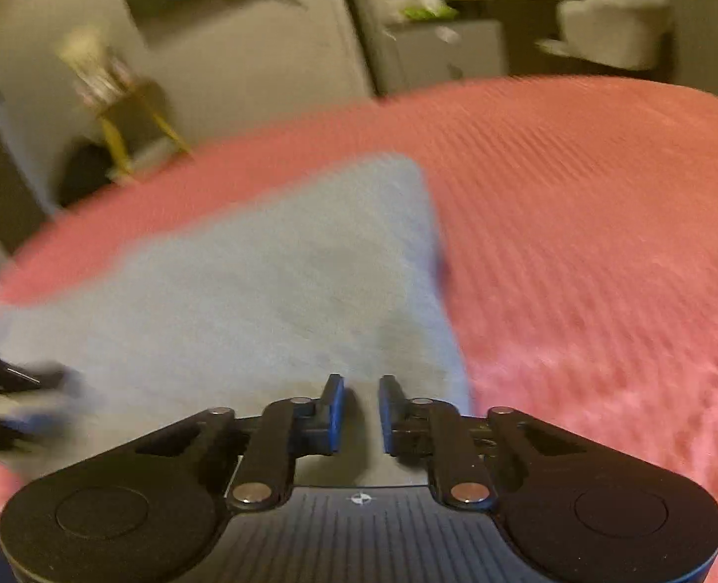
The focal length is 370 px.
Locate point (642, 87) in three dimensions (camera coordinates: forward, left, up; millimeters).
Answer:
(384, -439, 323)

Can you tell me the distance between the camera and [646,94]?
367mm

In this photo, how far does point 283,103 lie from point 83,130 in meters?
1.355

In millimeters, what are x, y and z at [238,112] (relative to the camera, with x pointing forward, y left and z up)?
(1830, 672, 1000)

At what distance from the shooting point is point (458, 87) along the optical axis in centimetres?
49.8

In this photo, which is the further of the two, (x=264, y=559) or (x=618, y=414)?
(x=618, y=414)

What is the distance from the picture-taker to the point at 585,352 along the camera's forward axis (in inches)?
6.83

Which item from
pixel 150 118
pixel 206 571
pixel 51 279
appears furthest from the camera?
pixel 150 118

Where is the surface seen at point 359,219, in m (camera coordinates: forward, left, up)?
(0.205, 0.000, 0.040)

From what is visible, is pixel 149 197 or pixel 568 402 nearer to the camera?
pixel 568 402

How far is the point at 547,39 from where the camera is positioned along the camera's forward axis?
3.669 feet

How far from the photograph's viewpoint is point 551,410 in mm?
160

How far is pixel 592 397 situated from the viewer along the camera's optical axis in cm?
15.6

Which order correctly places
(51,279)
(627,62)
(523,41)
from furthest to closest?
(523,41) → (627,62) → (51,279)

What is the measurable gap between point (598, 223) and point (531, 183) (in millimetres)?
72

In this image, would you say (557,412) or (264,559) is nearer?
(264,559)

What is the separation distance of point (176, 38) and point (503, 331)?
7.146ft

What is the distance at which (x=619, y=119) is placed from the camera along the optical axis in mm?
334

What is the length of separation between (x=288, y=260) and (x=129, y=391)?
0.124m

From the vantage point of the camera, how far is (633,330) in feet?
0.564

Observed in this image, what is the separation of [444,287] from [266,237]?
113 millimetres

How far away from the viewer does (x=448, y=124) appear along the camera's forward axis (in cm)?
40.4

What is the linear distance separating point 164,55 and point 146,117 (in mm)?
393
